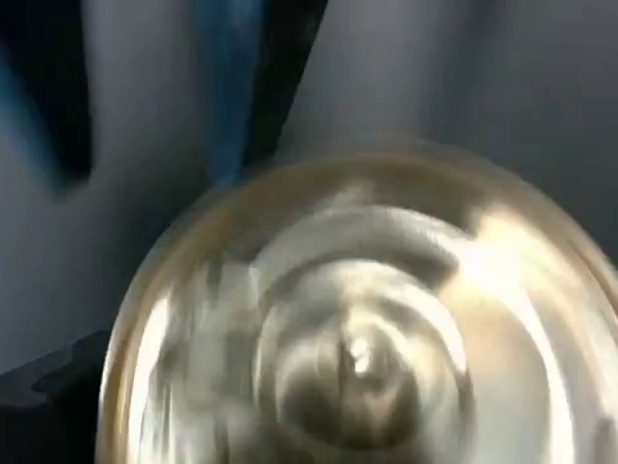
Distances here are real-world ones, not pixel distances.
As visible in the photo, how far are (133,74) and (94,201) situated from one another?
0.186 feet

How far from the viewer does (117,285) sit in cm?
11.8

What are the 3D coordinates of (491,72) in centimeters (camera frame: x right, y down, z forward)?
(6.5, -5.7, 14.8)

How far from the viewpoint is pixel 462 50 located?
0.154m

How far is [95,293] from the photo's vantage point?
11.7cm

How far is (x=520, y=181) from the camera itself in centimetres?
12.6

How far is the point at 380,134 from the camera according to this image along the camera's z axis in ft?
0.456

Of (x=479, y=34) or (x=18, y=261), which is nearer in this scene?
(x=18, y=261)

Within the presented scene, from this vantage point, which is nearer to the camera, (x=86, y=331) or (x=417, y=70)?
(x=86, y=331)

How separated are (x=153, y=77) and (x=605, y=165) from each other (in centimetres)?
15.8

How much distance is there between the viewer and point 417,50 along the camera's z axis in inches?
6.13

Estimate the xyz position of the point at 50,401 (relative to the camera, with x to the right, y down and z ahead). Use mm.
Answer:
(-35, 23, 56)

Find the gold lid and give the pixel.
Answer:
(367,321)

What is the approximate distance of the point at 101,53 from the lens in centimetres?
16.5

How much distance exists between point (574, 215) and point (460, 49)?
75 mm

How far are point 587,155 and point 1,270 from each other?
0.594 feet

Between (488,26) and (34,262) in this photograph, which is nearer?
(34,262)

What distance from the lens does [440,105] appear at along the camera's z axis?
0.142 meters
